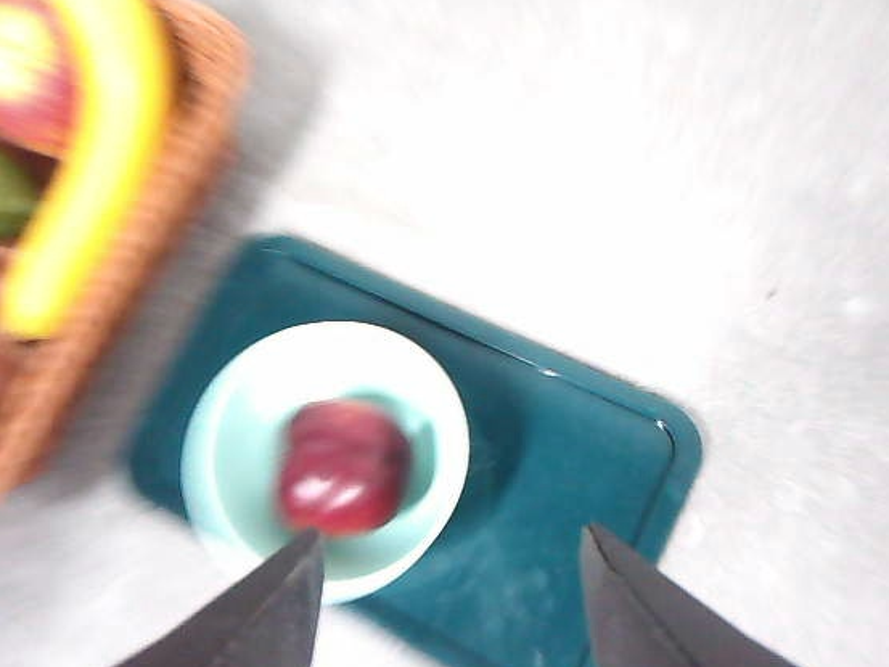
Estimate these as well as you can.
With the camera's rightward direction counted as positive, is the sideways correction the gripper needs to line up with the apple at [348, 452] positive or negative?
Negative.

From the camera's angle, does the banana head right if it's pushed away from the apple?
No.

Trimming one side off the image so that the banana is cut out, which side goes, the right or left?
Left.

